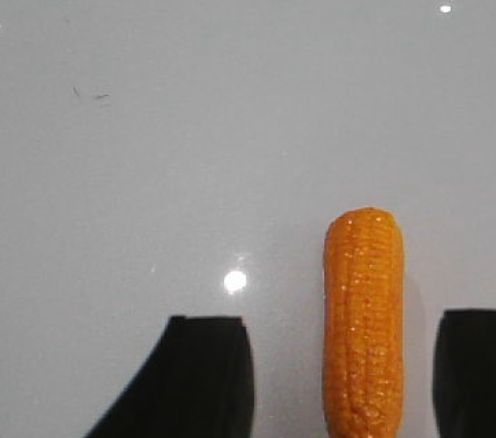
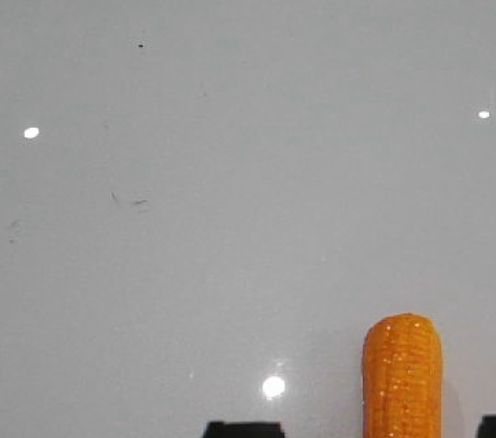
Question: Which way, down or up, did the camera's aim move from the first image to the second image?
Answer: Up

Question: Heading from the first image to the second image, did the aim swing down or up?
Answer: Up

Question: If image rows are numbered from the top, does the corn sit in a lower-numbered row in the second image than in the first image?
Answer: No

